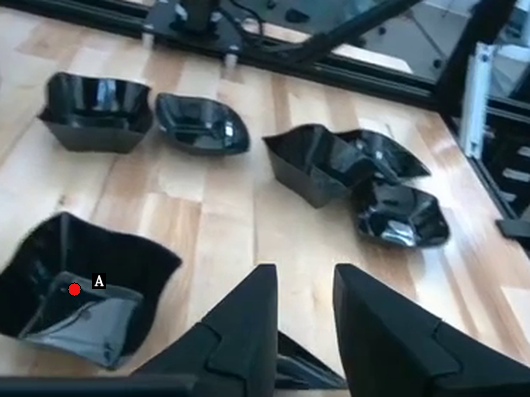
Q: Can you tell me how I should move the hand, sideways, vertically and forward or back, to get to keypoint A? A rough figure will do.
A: Left 13 centimetres / down 9 centimetres / forward 15 centimetres
